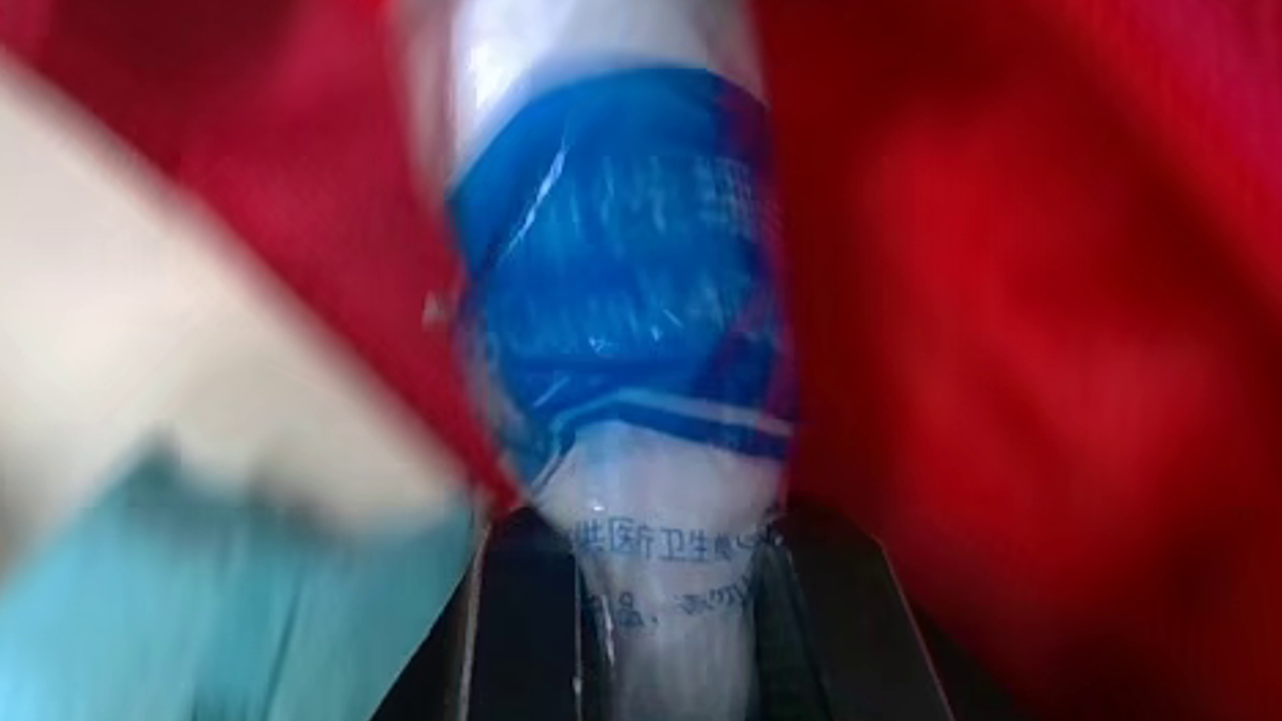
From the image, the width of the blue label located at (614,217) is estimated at 24 mm.
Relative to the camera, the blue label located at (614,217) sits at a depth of 82 mm.
